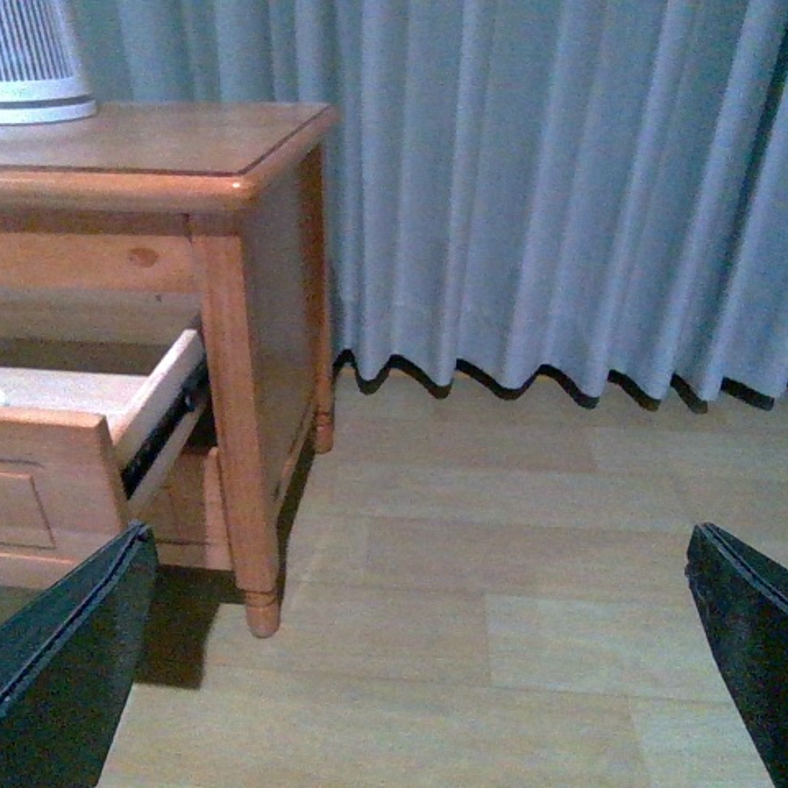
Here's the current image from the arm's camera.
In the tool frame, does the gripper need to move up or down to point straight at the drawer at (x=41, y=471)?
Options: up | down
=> down
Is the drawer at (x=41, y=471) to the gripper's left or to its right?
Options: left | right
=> left
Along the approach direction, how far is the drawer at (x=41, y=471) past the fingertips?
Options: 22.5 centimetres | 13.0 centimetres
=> 22.5 centimetres
